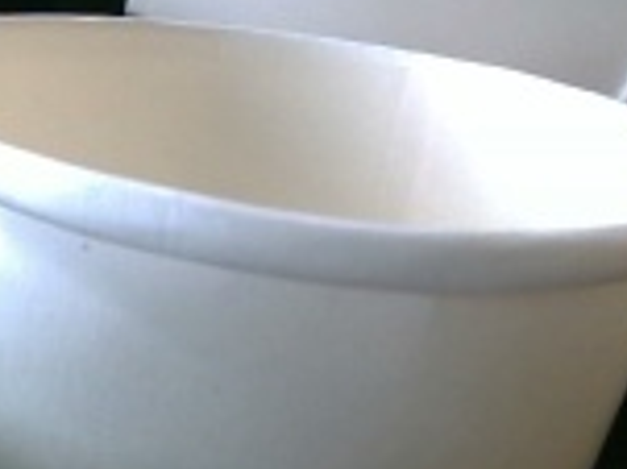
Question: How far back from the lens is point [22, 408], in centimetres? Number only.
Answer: 6.4

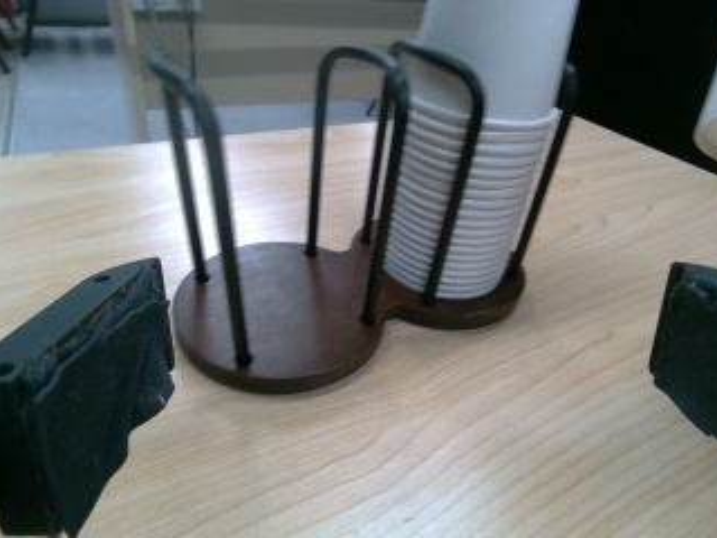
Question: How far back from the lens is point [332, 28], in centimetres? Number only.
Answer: 155.7

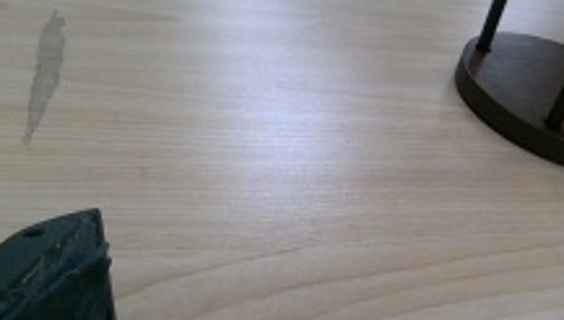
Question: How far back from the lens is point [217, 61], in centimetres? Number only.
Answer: 25.1

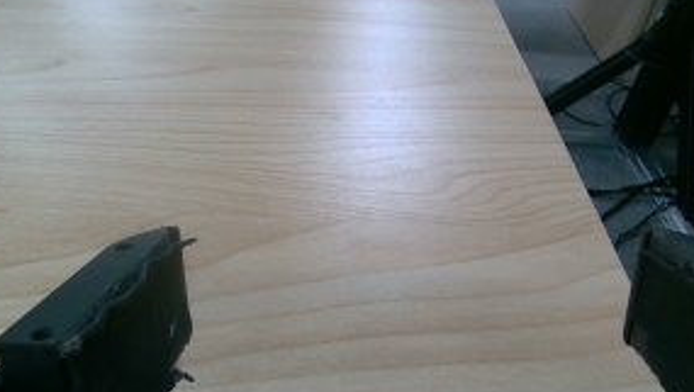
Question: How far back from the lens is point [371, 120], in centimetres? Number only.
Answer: 21.8

